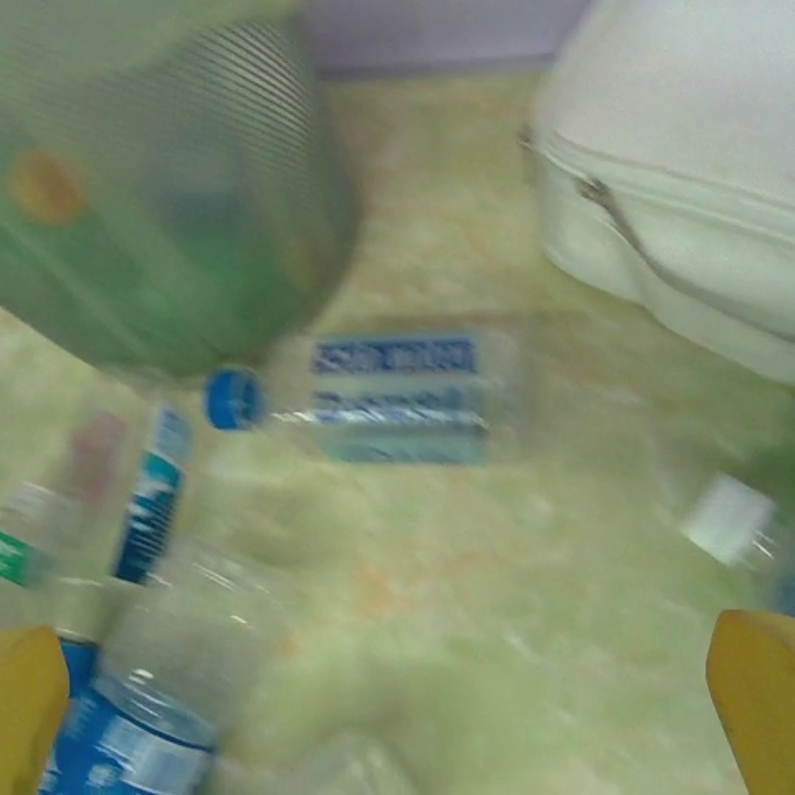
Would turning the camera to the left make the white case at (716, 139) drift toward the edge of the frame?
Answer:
yes
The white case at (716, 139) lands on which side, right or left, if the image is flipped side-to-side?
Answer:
left
